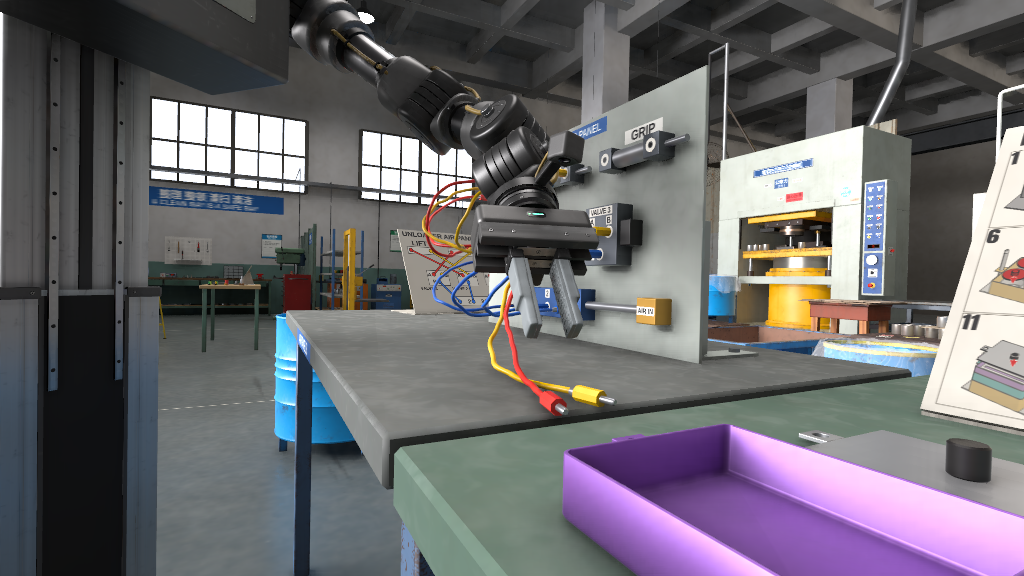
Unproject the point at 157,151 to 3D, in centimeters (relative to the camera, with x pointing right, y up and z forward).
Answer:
(-785.1, 302.3, 1087.8)

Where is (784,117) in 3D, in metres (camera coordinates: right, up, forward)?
(10.406, 6.511, 18.757)

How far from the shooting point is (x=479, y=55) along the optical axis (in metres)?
13.08

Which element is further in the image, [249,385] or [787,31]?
[787,31]

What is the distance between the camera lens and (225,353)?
19.065 ft

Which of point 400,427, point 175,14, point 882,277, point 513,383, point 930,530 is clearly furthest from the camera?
point 882,277

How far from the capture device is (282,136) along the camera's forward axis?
39.292 feet

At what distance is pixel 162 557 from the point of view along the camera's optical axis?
1.60 metres

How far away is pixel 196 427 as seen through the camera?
9.761 ft

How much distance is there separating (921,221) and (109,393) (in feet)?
79.59

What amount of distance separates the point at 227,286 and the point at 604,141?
624.5 centimetres

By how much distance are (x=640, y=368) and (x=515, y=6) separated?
12.11 meters

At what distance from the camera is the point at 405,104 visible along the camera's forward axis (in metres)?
0.74

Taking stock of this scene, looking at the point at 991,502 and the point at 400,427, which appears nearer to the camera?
the point at 991,502

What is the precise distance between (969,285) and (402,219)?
13.57 m

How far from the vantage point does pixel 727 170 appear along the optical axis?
6.36m

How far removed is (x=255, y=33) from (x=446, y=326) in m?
0.65

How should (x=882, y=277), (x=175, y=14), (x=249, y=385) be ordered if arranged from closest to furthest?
(x=175, y=14)
(x=249, y=385)
(x=882, y=277)

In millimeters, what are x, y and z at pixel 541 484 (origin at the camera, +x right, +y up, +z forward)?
(15, -103, 257)

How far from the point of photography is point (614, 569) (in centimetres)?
18.2

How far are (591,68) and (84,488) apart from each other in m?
12.08

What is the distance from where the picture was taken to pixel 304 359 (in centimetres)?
150.1
